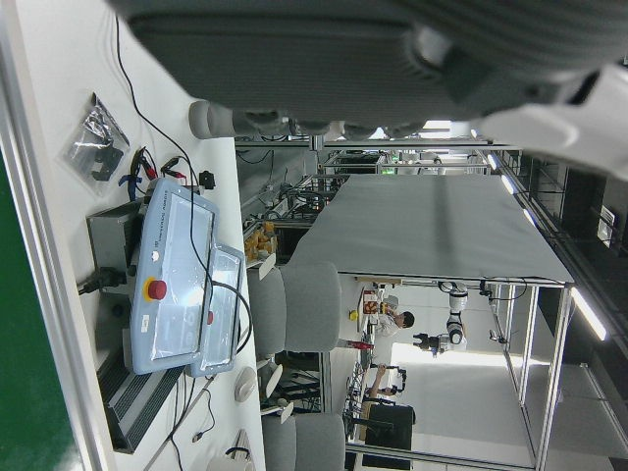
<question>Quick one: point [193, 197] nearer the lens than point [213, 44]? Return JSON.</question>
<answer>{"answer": false}</answer>
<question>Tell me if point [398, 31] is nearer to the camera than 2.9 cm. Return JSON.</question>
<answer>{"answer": false}</answer>
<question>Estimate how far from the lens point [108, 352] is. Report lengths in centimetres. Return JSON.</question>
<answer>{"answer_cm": 69.8}</answer>
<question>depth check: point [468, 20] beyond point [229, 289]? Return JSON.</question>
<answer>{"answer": false}</answer>
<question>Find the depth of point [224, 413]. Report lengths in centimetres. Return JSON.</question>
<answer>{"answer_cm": 117.4}</answer>
